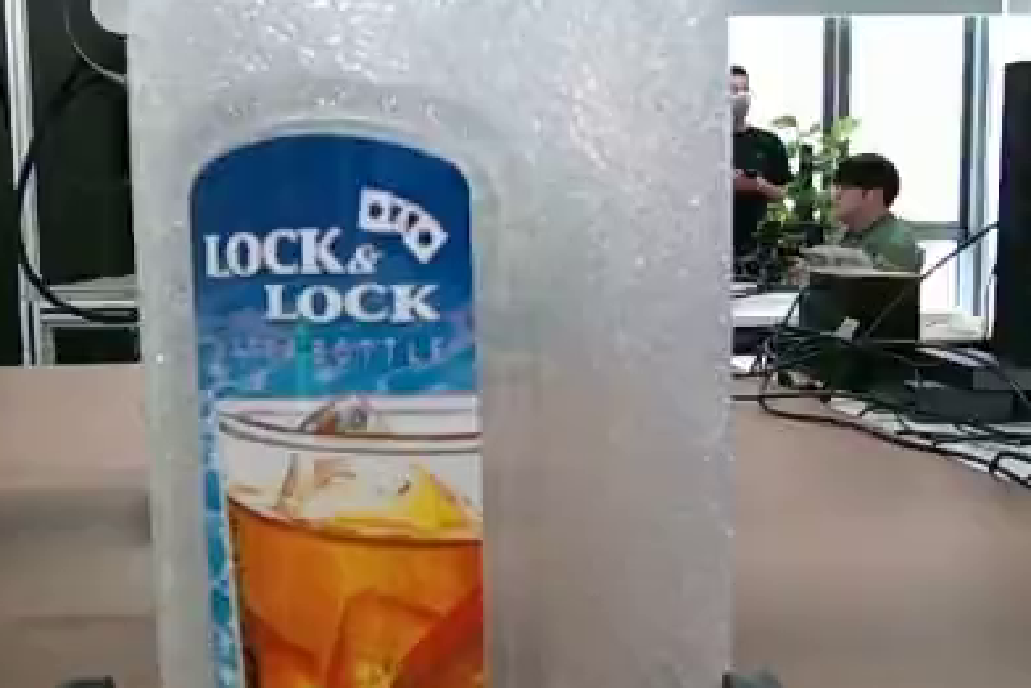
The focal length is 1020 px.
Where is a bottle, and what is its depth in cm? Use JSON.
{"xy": [433, 122], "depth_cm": 11.7}
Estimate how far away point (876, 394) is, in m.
0.969
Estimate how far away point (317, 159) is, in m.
0.118
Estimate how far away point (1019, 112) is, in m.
0.931
